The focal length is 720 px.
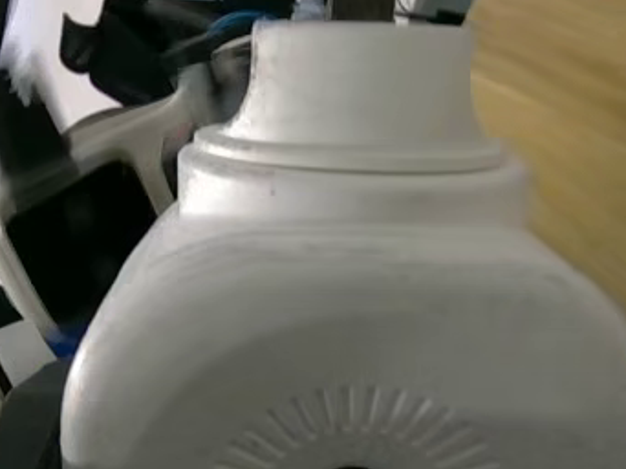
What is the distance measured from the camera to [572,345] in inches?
2.52

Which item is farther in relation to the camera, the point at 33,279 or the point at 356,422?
the point at 33,279

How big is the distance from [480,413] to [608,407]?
0.038ft

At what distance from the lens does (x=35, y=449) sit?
6.7 cm

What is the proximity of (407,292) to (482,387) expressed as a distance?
0.01 m

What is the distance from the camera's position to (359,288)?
2.43 inches

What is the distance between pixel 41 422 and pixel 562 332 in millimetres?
52

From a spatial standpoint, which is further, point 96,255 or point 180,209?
point 96,255

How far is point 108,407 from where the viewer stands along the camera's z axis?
0.200ft

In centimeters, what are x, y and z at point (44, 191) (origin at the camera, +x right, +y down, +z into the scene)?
(-7.4, -1.2, 19.4)

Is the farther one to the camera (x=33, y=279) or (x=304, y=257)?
(x=33, y=279)

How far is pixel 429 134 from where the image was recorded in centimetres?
6.8

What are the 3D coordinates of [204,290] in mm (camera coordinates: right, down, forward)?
(-9, 5, 61)

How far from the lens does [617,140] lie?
0.46 meters

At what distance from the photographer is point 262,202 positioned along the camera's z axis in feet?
0.22

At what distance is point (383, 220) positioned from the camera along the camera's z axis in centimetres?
6.5

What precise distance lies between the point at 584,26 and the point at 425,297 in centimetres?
50.5

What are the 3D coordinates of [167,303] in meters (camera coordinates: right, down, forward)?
(-0.013, 0.006, 0.061)

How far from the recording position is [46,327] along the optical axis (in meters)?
0.20

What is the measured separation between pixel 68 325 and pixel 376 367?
6.40 inches
